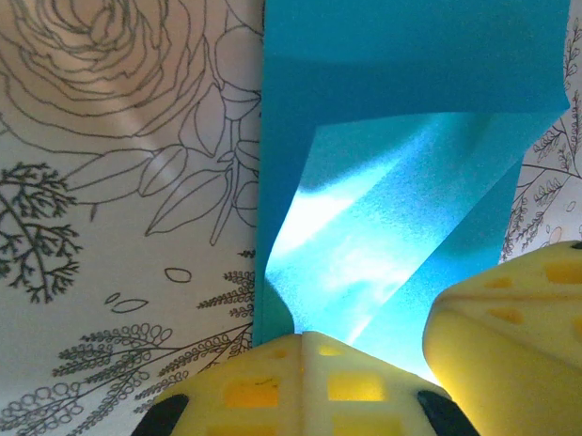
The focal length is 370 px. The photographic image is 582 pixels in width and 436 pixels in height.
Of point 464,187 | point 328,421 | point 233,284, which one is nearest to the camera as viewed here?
point 328,421

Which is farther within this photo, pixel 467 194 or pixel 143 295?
pixel 467 194

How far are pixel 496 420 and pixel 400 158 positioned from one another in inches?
2.23

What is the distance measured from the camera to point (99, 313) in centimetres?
6.7

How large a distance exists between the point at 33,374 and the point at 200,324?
3.0cm

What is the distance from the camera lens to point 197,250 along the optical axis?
73 mm

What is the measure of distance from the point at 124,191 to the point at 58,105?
0.052 ft

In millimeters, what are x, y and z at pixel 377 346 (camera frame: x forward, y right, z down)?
(110, 26, 39)

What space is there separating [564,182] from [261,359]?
136 mm

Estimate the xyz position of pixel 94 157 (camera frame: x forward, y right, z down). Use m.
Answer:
(0.059, -0.032, -0.010)

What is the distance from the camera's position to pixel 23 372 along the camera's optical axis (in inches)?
2.49

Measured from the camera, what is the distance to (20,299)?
0.06 metres

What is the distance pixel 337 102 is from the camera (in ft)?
0.25

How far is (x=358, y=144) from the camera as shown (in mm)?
82

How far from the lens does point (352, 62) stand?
0.08 meters

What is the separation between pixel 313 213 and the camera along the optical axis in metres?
0.08

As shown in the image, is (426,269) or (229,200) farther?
(426,269)

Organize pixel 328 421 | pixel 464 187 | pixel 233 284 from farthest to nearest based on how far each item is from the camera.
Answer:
pixel 464 187 > pixel 233 284 > pixel 328 421

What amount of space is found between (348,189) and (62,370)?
6.7 centimetres

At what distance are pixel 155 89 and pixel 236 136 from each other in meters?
0.02

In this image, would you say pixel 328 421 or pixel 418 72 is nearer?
pixel 328 421

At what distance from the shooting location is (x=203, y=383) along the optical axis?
0.222ft

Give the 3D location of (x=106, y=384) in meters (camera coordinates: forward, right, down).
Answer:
(0.071, -0.036, 0.033)
